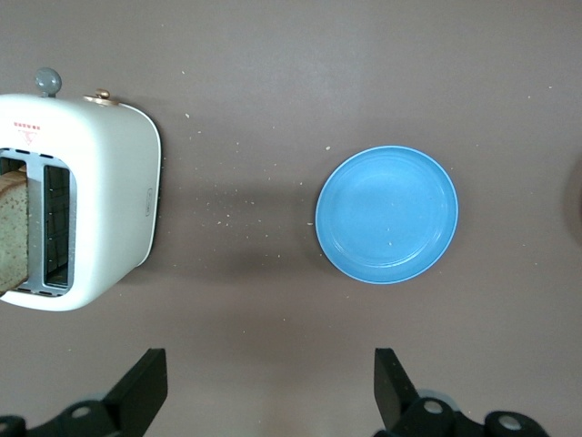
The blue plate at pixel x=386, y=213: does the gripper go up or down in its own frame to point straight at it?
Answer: You'd move up.
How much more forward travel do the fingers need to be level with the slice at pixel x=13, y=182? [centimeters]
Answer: About 16.9 centimeters along the axis.
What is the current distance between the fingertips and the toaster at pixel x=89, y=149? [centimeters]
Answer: Estimated at 28.0 centimeters.
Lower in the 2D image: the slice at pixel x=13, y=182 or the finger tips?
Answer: The finger tips are lower in the 2D image.
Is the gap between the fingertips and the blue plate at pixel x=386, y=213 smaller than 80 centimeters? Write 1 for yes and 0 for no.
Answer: 1
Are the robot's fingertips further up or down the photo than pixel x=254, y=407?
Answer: In the photo, the robot's fingertips appear further up.
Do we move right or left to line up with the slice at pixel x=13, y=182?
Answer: That's left.
